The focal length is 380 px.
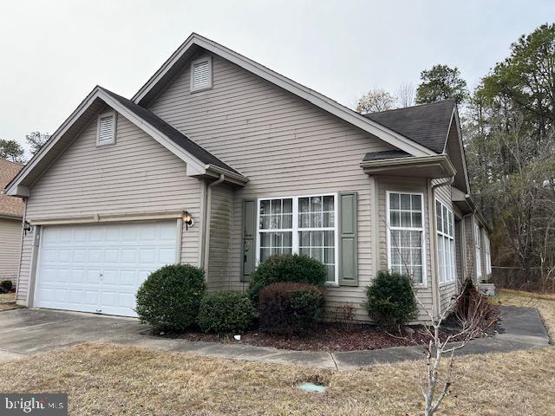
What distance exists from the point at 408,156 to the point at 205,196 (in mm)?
4280

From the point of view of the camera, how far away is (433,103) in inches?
397

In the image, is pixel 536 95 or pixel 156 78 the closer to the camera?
pixel 156 78

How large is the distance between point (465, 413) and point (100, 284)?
8.49 m

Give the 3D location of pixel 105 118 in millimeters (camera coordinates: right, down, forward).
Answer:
(-4411, -2300, 9719)

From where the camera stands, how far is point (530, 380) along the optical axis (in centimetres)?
473

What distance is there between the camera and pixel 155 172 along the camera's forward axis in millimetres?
8922

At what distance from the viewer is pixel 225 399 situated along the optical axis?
3922 mm

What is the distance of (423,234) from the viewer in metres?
7.88

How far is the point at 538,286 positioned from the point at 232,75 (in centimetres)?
1850

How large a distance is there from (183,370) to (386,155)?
17.6 feet

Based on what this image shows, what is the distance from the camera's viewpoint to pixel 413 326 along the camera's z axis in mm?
7516

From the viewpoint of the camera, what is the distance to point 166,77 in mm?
10523

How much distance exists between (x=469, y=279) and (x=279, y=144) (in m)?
5.46

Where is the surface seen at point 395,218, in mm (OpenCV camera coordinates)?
(2455, 225, 7867)

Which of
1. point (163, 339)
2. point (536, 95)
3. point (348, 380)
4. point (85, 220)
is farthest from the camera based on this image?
point (536, 95)

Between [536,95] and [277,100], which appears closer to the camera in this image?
[277,100]

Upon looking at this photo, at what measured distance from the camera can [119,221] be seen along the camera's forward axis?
30.6 ft

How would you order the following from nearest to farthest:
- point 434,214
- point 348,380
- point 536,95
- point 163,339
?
point 348,380, point 163,339, point 434,214, point 536,95

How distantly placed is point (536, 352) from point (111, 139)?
9.90 m

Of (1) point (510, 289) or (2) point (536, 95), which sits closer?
(1) point (510, 289)

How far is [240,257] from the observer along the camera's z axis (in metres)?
8.88

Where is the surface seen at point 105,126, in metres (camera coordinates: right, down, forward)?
(-4.41, -2.10, 9.72)
